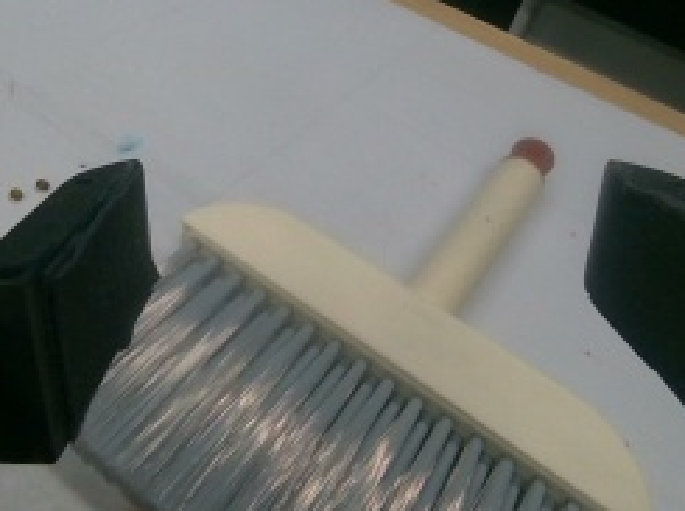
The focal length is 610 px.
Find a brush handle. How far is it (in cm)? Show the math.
Location: (454, 269)
Edges: (468, 209), (508, 239)
Span in the image = sqrt((508 - 468)^2 + (239 - 209)^2) = 50 px
Physical span: about 2.1 cm
Distance = focal length * physical span / span in the image = 610 * 2.1 / 50 = 25.6 cm
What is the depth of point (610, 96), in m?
0.462
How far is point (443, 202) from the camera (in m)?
0.283
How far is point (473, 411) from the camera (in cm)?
17.3
